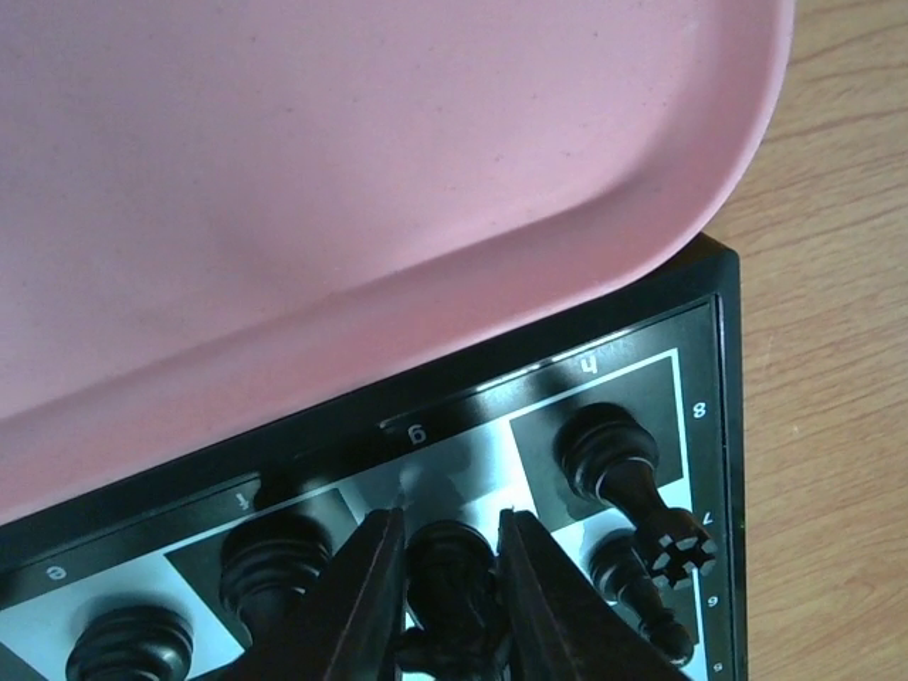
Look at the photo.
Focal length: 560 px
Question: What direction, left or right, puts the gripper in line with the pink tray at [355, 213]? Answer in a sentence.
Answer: The lateral correction needed for the pink tray at [355, 213] is to the left.

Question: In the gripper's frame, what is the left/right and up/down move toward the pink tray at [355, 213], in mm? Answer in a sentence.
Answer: In gripper coordinates, pointing the fingers straight at the pink tray at [355, 213] calls for a shift of 16 millimetres to the left and 53 millimetres up.

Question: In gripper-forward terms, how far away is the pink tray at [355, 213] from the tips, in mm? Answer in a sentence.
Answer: Ignoring sideways offset, the pink tray at [355, 213] is ahead of the fingertips along the approach axis by 17 millimetres.

